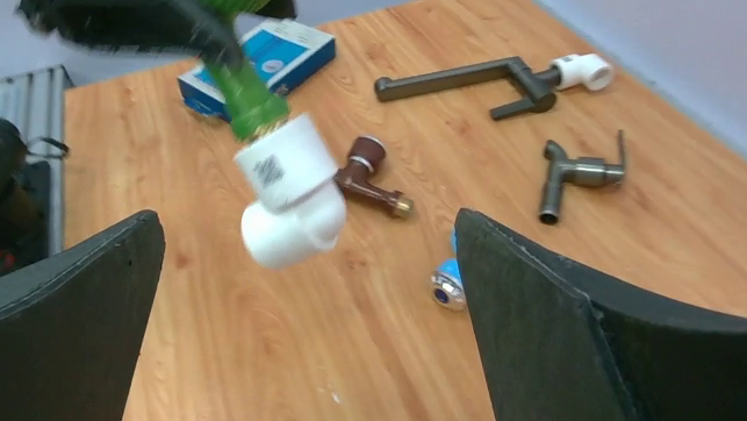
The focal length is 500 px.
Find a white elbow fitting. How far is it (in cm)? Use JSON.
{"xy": [293, 220], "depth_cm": 20.6}
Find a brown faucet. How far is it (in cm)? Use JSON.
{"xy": [365, 156], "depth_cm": 52.7}
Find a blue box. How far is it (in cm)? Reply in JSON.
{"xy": [289, 50], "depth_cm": 67.0}
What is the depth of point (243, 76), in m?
0.205
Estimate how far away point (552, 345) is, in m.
0.092
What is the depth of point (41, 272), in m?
0.098
